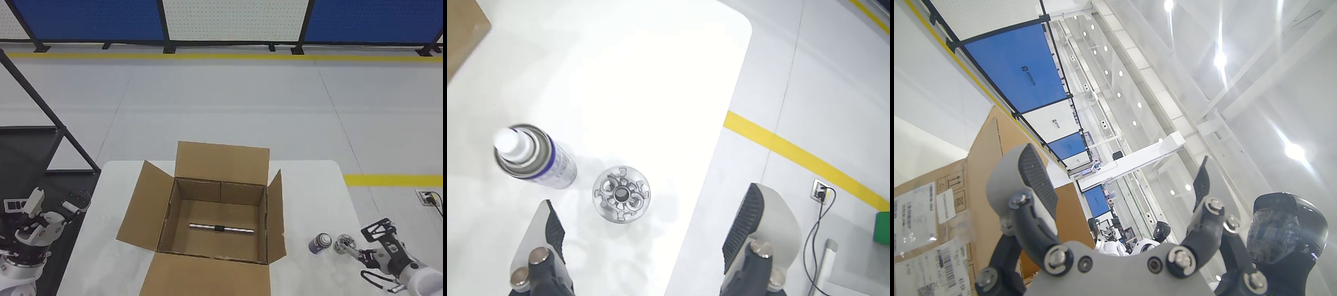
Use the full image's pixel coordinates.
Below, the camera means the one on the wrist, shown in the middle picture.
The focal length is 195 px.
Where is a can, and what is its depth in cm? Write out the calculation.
Pixel: (533, 158)
Edge pixels: (528, 181), (541, 130)
Span in the image = √((541 - 528)² + (181 - 130)²) = 53 px
True span ≈ 4.1 cm
Distance from the camera = focal length × true span / span in the image = 195 × 4.1 / 53 = 15.1 cm
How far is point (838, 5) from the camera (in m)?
1.366
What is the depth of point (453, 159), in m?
0.221
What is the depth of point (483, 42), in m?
0.239
